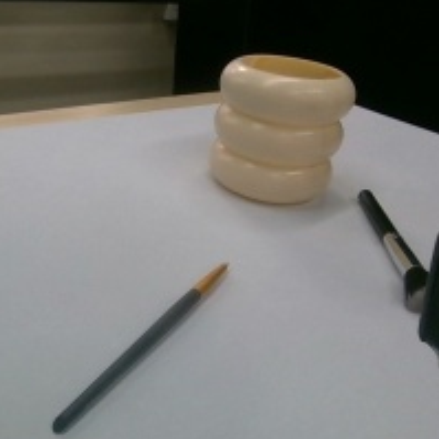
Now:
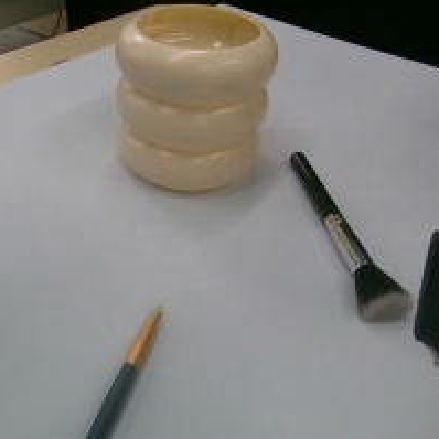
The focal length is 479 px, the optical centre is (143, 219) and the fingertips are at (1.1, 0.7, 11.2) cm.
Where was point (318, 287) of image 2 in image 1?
[368, 281]
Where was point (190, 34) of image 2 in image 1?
[284, 71]
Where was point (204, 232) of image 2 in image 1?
[272, 230]
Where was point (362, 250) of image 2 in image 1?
[413, 257]
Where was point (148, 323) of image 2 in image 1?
[216, 269]
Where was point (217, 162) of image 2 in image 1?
[293, 178]
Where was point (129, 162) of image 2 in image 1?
[217, 174]
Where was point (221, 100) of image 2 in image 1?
[303, 121]
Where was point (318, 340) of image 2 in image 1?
[361, 316]
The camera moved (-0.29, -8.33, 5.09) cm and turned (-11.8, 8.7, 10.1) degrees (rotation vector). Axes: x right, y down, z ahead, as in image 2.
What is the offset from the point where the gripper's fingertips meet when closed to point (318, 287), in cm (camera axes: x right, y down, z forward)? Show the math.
Same point in image 1: (368, 281)
Lens distortion: small
With the camera's turn undone = (368, 281) rotated by (11.8, -8.7, -10.1) degrees = (284, 149)
Disparity in y = 149 − 287 = -138 px
Pixels from centre = 149 − 219 = -70 px
Depth = (focal length × move down − pixels from centre × move ahead) / disparity = (479 × (-8.33) − (-70) × 5.09) / (-138) = (-3990.07 − (-356.3)) / (-138) = -3633.77 / (-138) = 26.3 cm
Right of the camera = (x − centre x) × depth / focal length = (318 − 143) × 26.3 / 479 = 9.6 cm
Down from the camera = (y − centre y) × depth / focal length = (287 − 219) × 26.3 / 479 = 3.7 cm
Offset = (right, down, depth) − fingertips = (9.6, 3.7, 26.3) − (1.1, 0.7, 11.2) = (8.5, 3.0, 15.1) cm
Would closing now pinch that exact spot? no
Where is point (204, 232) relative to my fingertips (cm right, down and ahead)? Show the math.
Same point in image 1: (272, 230)
Lens distortion: small
With the camera's turn undone = (272, 230) rotated by (11.8, -8.7, -10.1) degrees = (190, 115)
Disparity in y = 115 − 232 = -117 px
Pixels from centre = 115 − 219 = -104 px
Depth = (focal length × move down − pixels from centre × move ahead) / disparity = (479 × (-8.33) − (-104) × 5.09) / (-117) = (-3990.07 − (-529.36)) / (-117) = -3460.71 / (-117) = 29.6 cm
Right of the camera = (x − centre x) × depth / focal length = (204 − 143) × 29.6 / 479 = 3.8 cm
Down from the camera = (y − centre y) × depth / focal length = (232 − 219) × 29.6 / 479 = 0.8 cm
Offset = (right, down, depth) − fingertips = (3.8, 0.8, 29.6) − (1.1, 0.7, 11.2) = (2.7, 0.1, 18.4) cm
Would closing now pinch that exact spot? no
